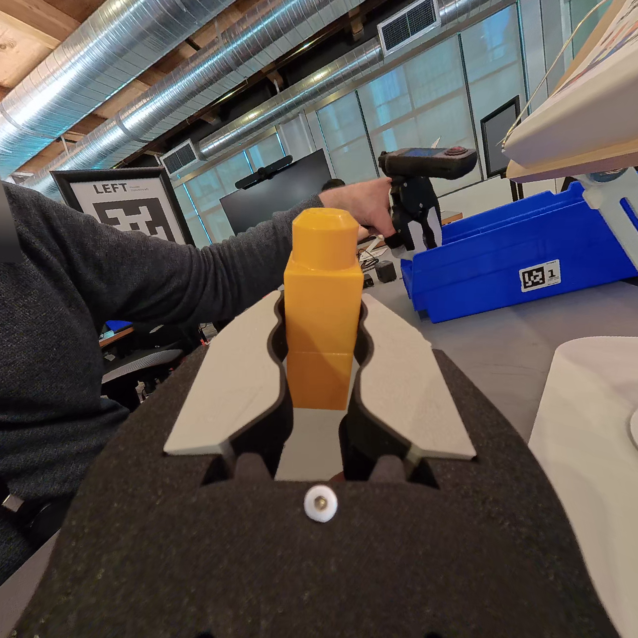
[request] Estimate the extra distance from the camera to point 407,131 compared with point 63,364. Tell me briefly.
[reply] 4015 mm.
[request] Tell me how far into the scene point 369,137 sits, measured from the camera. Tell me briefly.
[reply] Looks like 4504 mm.
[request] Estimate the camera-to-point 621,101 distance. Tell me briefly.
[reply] Looks like 84 mm.
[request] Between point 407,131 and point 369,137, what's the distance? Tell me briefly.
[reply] That's roughly 622 mm.
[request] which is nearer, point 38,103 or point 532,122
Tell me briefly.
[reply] point 532,122
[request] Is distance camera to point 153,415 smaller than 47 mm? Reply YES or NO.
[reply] NO
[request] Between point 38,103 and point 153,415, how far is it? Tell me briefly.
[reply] ~4099 mm
